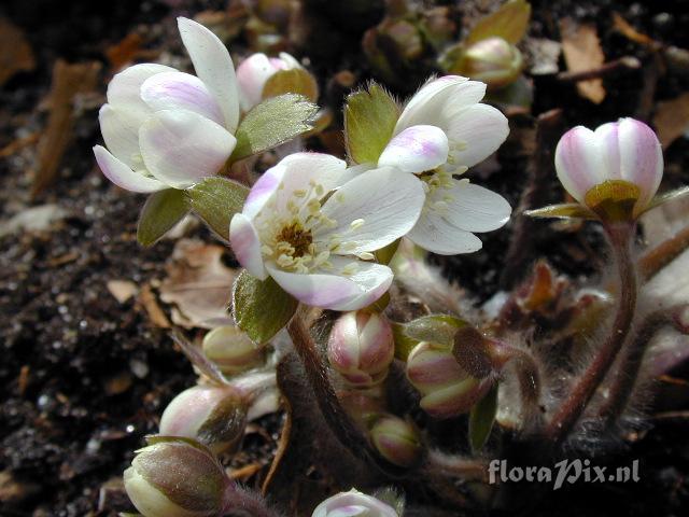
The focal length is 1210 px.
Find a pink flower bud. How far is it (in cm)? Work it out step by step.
Pixel: (610, 167)
Edge pixels: (556, 158), (661, 175)
Span in the image = sqrt((661 - 556)^2 + (175 - 158)^2) = 106 px
True span ≈ 1.2 cm
Distance from the camera = focal length * true span / span in the image = 1210 * 1.2 / 106 = 13.7 cm
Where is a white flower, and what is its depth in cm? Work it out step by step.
Pixel: (324, 228)
Edge pixels: (231, 241), (419, 213)
Span in the image = sqrt((419 - 231)^2 + (241 - 213)^2) = 190 px
True span ≈ 2.1 cm
Distance from the camera = focal length * true span / span in the image = 1210 * 2.1 / 190 = 13.4 cm
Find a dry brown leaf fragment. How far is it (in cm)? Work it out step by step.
Pixel: (198, 284)
Edge pixels: (193, 239), (204, 327)
Span in the image = sqrt((204 - 193)^2 + (327 - 239)^2) = 89 px
True span ≈ 1.4 cm
Distance from the camera = focal length * true span / span in the image = 1210 * 1.4 / 89 = 19.0 cm
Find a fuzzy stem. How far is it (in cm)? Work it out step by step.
Pixel: (609, 343)
Edge pixels: (560, 442), (633, 224)
Span in the image = sqrt((633 - 560)^2 + (442 - 224)^2) = 230 px
True span ≈ 2.8 cm
Distance from the camera = focal length * true span / span in the image = 1210 * 2.8 / 230 = 14.7 cm
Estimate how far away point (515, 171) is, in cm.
20.2
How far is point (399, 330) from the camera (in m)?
0.148
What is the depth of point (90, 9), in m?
0.255
